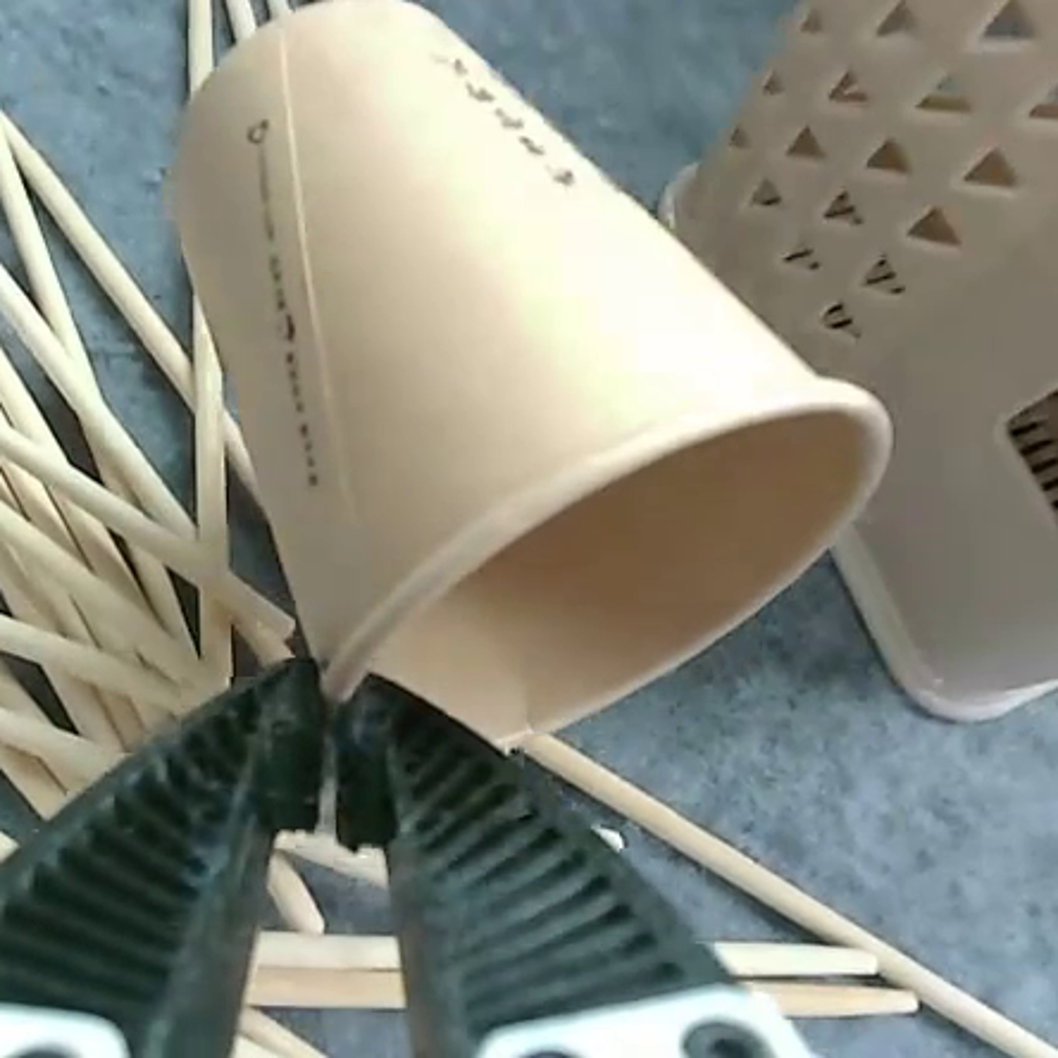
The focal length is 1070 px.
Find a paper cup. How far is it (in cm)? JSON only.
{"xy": [544, 463], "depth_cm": 9.8}
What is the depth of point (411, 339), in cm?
11.2
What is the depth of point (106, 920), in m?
0.084
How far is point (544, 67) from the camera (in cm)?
27.9
